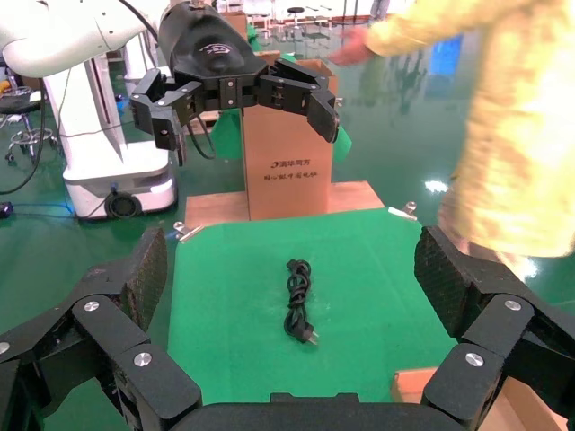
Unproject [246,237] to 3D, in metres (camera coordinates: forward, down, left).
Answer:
(0.964, 0.055, 0.102)

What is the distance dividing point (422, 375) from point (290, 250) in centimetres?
41.3

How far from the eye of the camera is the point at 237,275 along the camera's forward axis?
2.806ft

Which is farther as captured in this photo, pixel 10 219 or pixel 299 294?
pixel 10 219

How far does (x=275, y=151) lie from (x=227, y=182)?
4.028 feet

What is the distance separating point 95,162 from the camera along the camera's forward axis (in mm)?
2078

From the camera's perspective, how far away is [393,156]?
8.949ft

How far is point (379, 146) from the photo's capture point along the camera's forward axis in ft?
9.440

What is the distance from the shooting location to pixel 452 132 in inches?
120.12

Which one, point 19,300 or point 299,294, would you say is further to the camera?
point 19,300

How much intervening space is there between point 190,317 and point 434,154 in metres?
2.407

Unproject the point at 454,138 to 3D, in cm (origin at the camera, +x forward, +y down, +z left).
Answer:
(296.6, -56.9, -123.1)

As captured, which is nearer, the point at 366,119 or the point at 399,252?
the point at 399,252

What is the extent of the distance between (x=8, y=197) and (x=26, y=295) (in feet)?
3.541

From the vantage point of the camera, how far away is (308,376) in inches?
25.31

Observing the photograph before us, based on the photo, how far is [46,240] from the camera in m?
2.082

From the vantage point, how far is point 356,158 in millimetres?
2724
